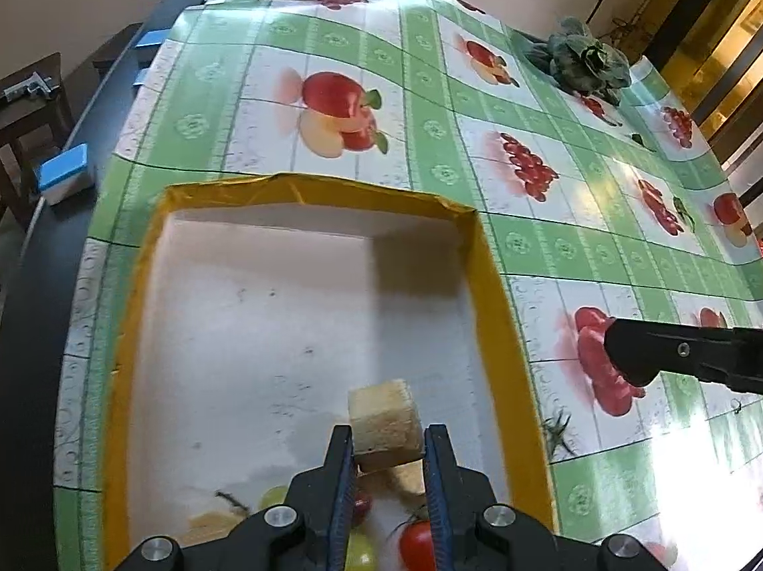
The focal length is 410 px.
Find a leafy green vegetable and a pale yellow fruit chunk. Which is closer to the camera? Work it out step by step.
Leafy green vegetable: pixel (583, 61), depth ~ 45.9 cm
Pale yellow fruit chunk: pixel (384, 422), depth ~ 11.5 cm
Compare the depths: 11.5 < 45.9
Closer: pale yellow fruit chunk
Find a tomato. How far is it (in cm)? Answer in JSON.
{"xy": [417, 552], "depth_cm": 17.0}
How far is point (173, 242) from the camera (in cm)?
21.0
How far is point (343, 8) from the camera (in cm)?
31.2
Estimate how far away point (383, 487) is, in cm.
19.8
